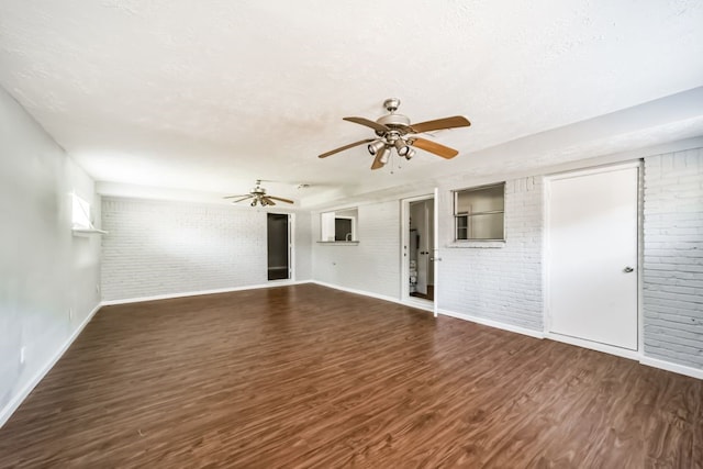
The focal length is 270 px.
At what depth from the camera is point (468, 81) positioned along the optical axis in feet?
6.68

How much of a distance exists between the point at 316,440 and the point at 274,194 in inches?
232

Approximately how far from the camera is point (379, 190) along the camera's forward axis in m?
5.37

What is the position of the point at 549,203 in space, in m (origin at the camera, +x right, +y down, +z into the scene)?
(2.63, -0.41, 3.62)

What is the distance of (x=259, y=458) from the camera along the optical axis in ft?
5.28

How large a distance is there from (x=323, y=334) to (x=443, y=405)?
1981mm

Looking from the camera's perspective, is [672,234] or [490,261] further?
[490,261]

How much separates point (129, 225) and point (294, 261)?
3.96 metres

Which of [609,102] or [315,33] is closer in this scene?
[315,33]

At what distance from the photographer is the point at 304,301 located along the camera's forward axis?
5.80m

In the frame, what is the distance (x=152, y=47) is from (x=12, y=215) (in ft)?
5.77

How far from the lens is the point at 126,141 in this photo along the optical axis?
3197 mm

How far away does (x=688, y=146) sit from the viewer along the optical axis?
103 inches

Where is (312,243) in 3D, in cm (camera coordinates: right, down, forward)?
(-120, 27, 841)

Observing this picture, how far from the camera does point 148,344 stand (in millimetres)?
3439

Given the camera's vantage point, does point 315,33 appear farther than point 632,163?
No

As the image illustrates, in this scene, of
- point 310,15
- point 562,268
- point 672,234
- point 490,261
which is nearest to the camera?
point 310,15

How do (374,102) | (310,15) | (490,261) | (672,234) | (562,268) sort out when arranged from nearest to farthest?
(310,15) → (374,102) → (672,234) → (562,268) → (490,261)

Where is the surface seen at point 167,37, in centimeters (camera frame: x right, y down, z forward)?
(-105, -112, 156)

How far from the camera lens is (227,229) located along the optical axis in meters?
7.04

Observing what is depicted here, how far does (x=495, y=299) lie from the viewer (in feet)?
13.3

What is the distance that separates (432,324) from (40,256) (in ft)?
15.0

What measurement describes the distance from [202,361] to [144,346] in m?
1.04
